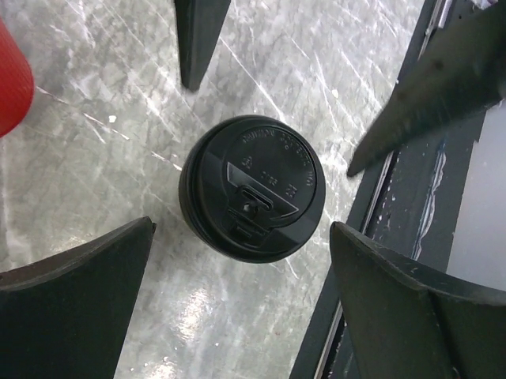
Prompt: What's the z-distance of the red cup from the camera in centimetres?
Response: Approx. 22.1 cm.

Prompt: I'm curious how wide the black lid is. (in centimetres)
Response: Approx. 8.5 cm.

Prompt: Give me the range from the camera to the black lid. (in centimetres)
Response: Approx. 17.3 cm.

